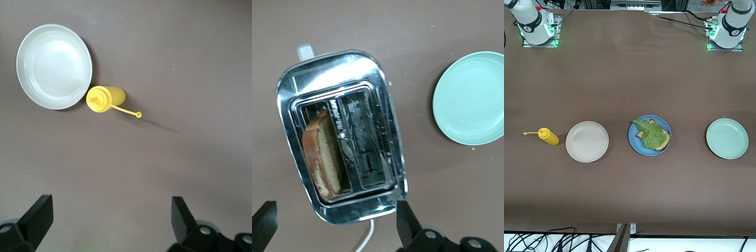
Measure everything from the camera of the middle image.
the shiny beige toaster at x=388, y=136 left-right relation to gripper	right
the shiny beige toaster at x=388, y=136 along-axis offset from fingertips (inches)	4.7
